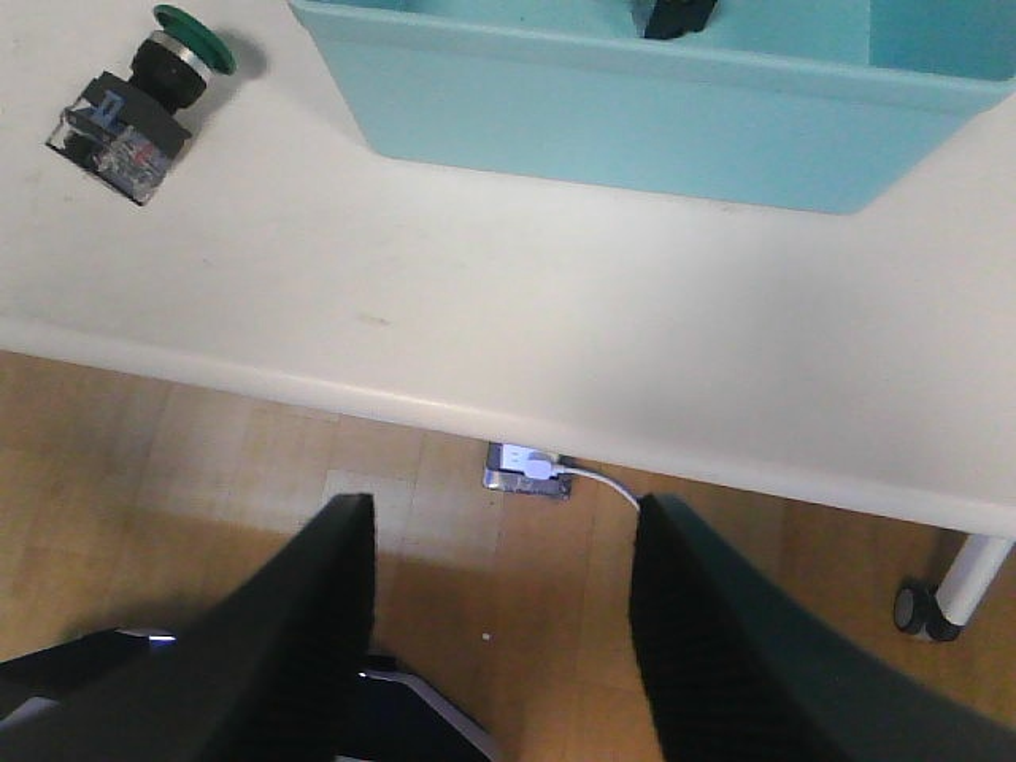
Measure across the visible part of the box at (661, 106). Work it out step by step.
Actual span: about 23.7 cm
Opposite edges: (350, 106), (991, 106)
Span in pixels = 991 - 350 = 641 px
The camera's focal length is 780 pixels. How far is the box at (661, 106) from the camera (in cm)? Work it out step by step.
Distance from the camera = focal length * actual span / span in pixels = 780 * 23.7 / 641 = 28.8 cm
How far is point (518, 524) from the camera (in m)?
1.115
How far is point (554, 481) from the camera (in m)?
1.124
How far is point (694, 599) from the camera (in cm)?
8.7
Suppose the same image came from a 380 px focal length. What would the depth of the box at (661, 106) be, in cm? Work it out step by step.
Distance from the camera = focal length * actual span / span in pixels = 380 * 23.7 / 641 = 14.0 cm
